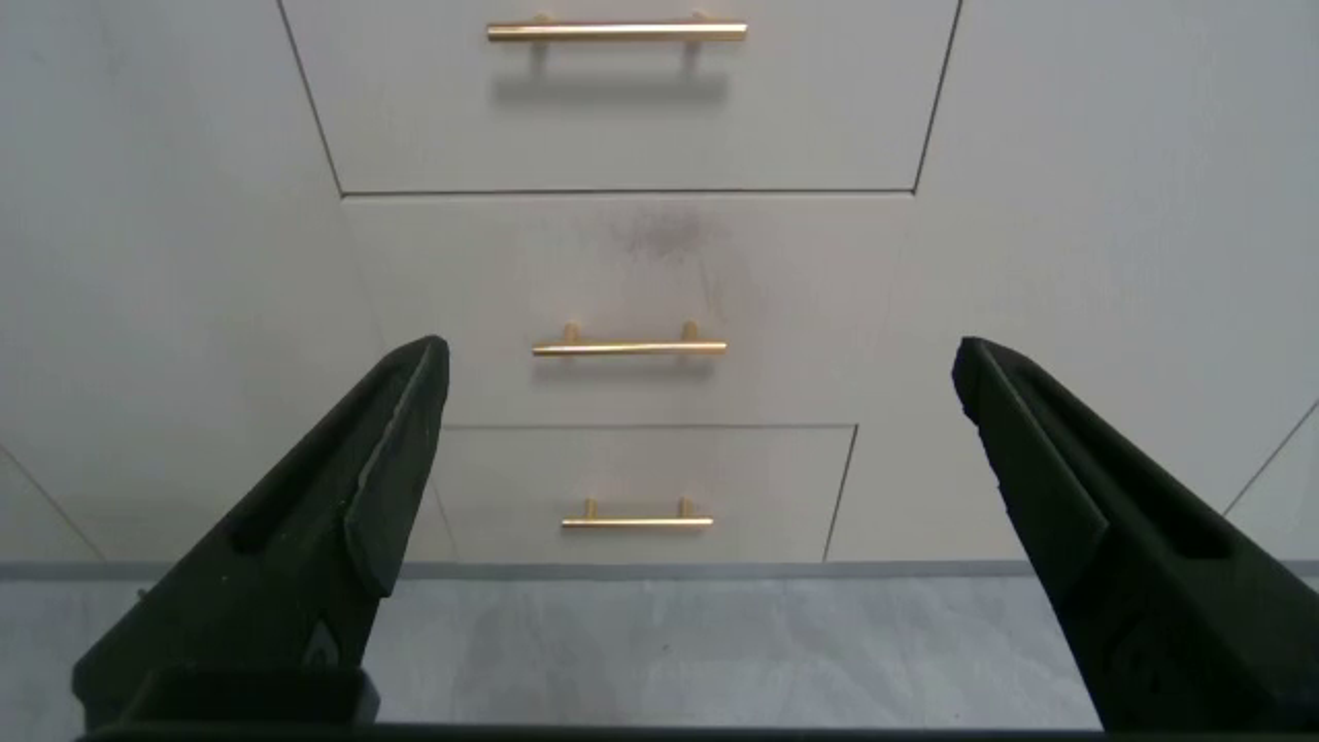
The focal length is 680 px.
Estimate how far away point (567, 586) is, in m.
0.83
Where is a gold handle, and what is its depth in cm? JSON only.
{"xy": [689, 522], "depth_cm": 72.0}
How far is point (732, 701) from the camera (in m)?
0.73
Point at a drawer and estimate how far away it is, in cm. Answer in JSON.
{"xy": [790, 110], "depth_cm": 45.8}
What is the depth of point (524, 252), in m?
0.53
